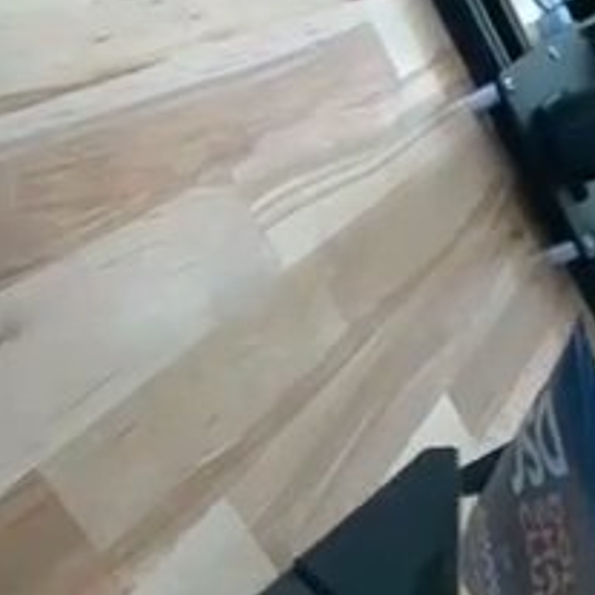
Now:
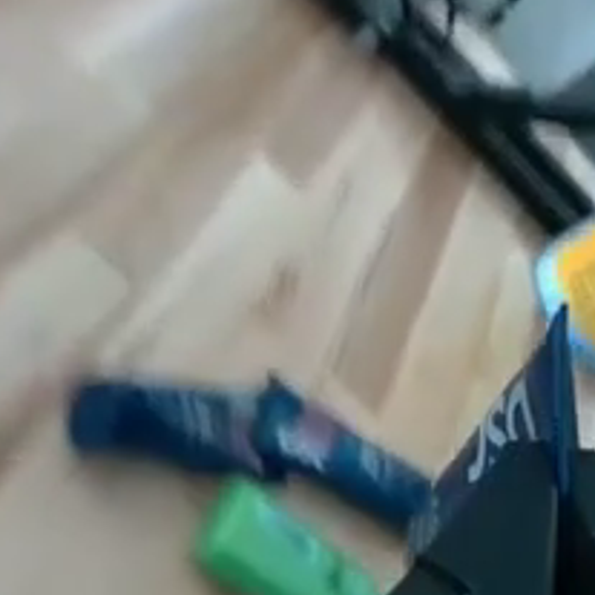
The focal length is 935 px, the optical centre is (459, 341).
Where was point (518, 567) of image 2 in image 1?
on the gripper
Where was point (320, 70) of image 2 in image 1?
[511, 287]
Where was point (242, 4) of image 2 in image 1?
[453, 196]
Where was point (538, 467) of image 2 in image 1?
on the gripper
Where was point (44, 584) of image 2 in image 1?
out of view
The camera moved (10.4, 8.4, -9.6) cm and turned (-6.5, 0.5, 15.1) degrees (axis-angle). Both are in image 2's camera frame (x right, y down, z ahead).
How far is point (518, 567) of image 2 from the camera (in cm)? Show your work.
In image 1: it moves with the camera, so can't triangulate
Depth by eye ≈ 7.4 cm
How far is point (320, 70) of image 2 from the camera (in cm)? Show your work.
In image 1: (511, 287)
Lens distortion: small
Without the rotation = (511, 287) rotated by (6.5, -0.5, -15.1) degrees = (473, 170)
Disparity in x = 473 - 320 = 153 px
Pixels from centre = 473 - 459 = 14 px
Depth = (focal length * move right - pixels from centre * move ahead) / disparity = (935 * 10.4 - 14 * (-9.6)) / 153 = (9724 - (-134.4)) / 153 = 9858.4 / 153 = 64.4 cm
